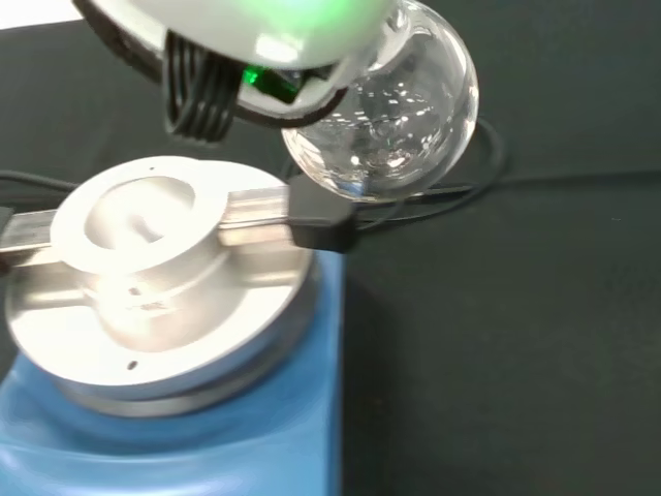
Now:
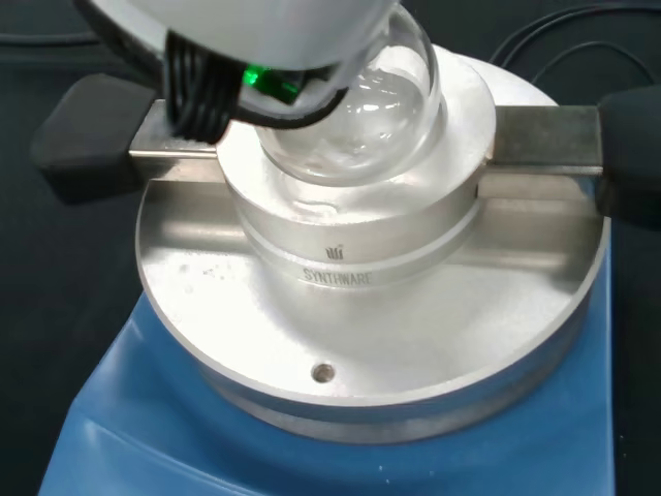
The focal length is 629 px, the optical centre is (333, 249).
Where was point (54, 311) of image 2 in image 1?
out of view
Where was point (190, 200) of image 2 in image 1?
[43, 278]
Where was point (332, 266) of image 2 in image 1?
[136, 300]
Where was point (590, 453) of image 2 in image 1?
[316, 391]
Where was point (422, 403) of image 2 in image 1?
[198, 372]
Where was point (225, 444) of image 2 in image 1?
[81, 434]
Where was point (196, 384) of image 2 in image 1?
[59, 402]
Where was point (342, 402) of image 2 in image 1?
[146, 379]
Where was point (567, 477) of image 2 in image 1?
[302, 408]
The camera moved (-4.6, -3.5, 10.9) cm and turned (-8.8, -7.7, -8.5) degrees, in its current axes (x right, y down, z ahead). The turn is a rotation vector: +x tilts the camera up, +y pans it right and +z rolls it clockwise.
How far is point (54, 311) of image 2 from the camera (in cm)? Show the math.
Same point in image 1: out of view, so can't triangulate
Depth ≈ 29.5 cm
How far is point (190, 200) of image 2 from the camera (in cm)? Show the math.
Same point in image 1: (43, 278)
Lens distortion: small
With the camera's turn undone = (43, 278) rotated by (8.8, 7.7, 8.5) degrees = (144, 147)
Parallax in y = 147 − 200 = -53 px
Pixels from centre = 147 − 249 = -102 px
Depth = (focal length × move down − pixels from centre × move ahead) ÷ parallax = (629 × (-3.5) − (-102) × 10.9) ÷ (-53) = (-2201.5 − (-1111.8)) ÷ (-53) = -1089.7 ÷ (-53) = 20.6 cm
